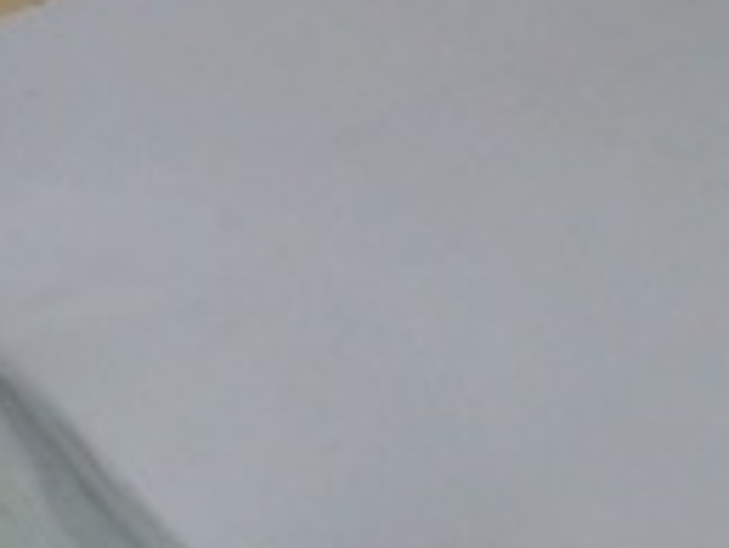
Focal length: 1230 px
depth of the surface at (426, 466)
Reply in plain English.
Its depth is about 31.6 centimeters.
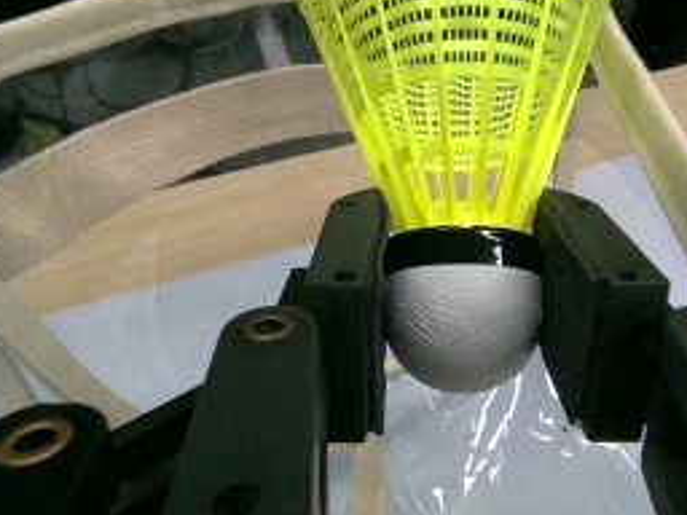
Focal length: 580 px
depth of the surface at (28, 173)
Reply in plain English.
Its depth is about 16.7 centimeters.
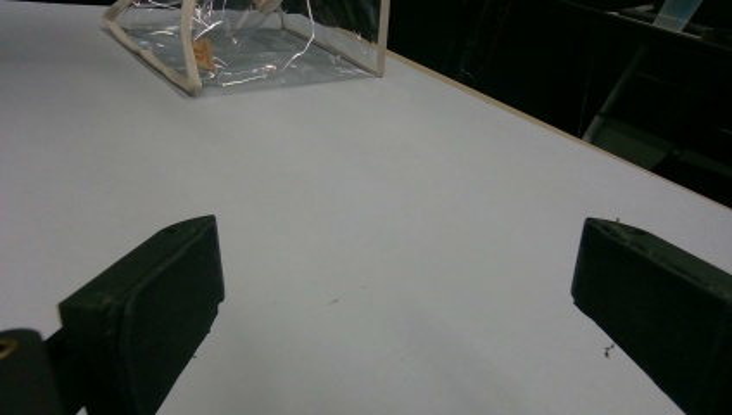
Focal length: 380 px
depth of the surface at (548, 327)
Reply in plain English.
Its depth is about 19.5 centimeters.
